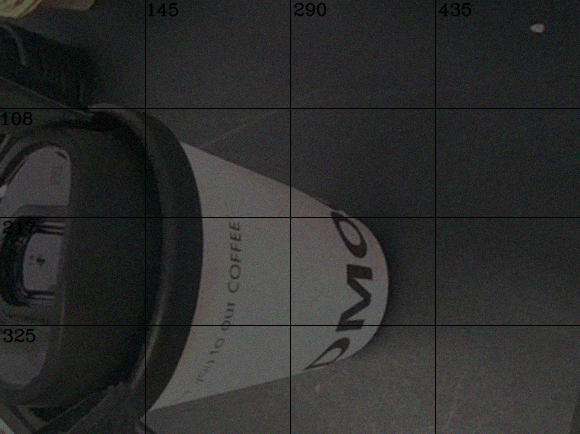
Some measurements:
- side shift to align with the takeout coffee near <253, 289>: left 2.5 cm
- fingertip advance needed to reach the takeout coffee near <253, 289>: 5.8 cm
